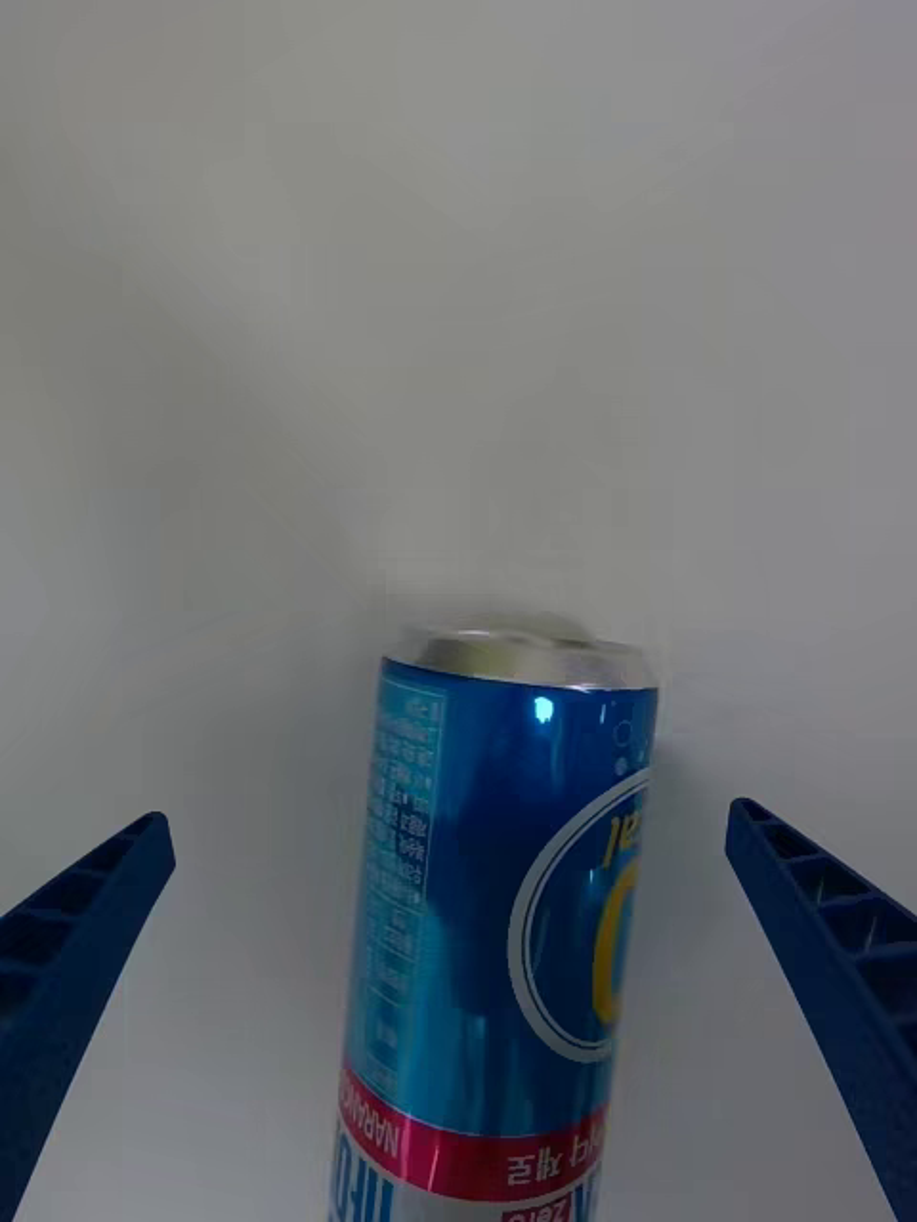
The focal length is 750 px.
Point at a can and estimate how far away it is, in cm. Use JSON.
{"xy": [505, 821], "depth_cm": 12.0}
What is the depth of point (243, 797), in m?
0.172
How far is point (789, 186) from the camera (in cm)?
16.6
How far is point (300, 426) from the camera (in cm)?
17.3
